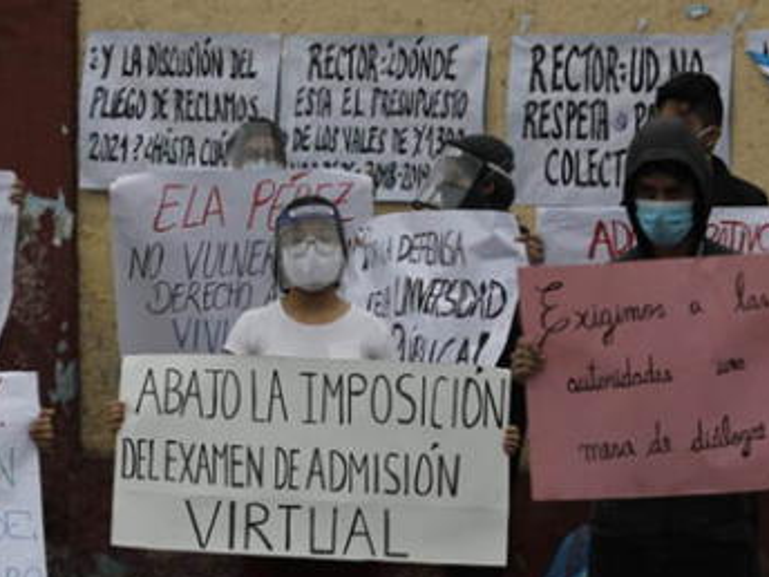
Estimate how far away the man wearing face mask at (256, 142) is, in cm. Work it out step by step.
Opposite edges: (228, 142), (286, 142)
True span ≈ 24.2 cm
Span in the image = 286 - 228 = 58 px
Focal length ≈ 2240 px
Depth = focal length × true span / span in the image = 2240 × 24.2 / 58 = 934.6 cm
